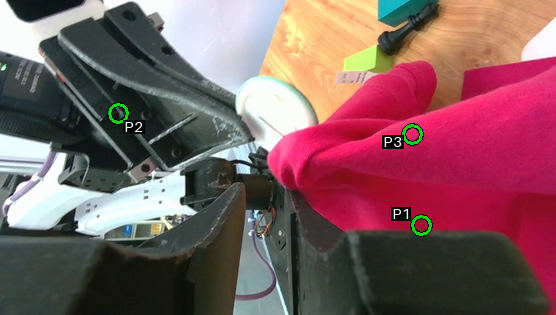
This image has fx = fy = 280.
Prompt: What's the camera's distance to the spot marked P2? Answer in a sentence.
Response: The range from the camera to the spot marked P2 is 6.9 inches.

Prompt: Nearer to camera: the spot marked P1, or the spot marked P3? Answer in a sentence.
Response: For the spot marked P1 versus the spot marked P3, closer to the camera is the spot marked P3.

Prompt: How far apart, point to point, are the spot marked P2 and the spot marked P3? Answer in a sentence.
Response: The actual distance between the spot marked P2 and the spot marked P3 is close to 6.6 inches.

